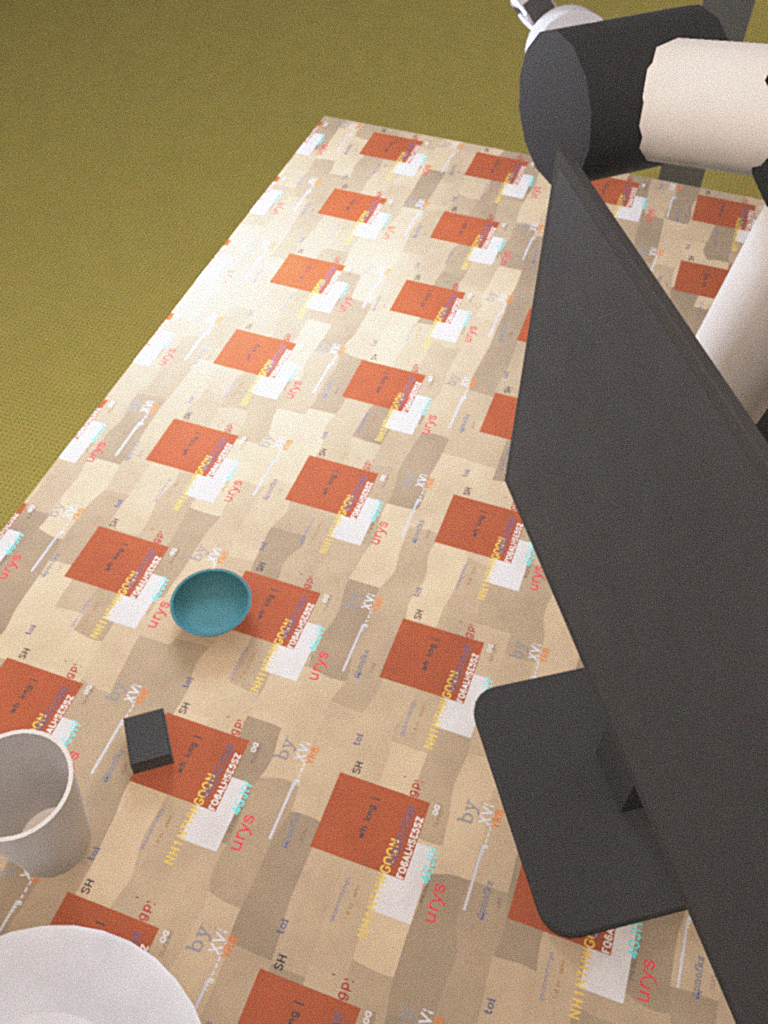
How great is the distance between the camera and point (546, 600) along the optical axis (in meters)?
0.936

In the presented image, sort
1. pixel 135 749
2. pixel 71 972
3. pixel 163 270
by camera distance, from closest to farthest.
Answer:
pixel 71 972 < pixel 135 749 < pixel 163 270

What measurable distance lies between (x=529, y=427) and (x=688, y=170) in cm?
160.1

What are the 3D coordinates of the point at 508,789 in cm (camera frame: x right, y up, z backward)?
(10.5, -23.3, -80.3)

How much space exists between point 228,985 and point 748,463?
1.760 feet

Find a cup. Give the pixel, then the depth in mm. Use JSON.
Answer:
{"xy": [34, 799], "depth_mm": 780}

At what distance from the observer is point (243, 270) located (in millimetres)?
1265

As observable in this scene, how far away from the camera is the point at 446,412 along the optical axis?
1099 mm

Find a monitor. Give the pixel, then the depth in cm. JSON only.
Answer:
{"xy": [640, 611], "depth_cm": 64.8}

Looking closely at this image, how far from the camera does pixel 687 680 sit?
1.953ft

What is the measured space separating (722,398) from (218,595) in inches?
22.41

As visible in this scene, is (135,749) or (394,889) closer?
(394,889)

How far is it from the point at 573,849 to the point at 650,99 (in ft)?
1.849

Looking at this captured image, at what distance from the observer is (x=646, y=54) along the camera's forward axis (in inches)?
25.05

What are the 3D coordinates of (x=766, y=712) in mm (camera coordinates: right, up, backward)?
(203, -106, -507)

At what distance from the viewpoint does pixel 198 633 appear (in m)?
0.886

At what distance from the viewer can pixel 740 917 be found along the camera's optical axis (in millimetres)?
582

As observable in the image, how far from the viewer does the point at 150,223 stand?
2.539 m

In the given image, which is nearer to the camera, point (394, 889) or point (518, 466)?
point (394, 889)
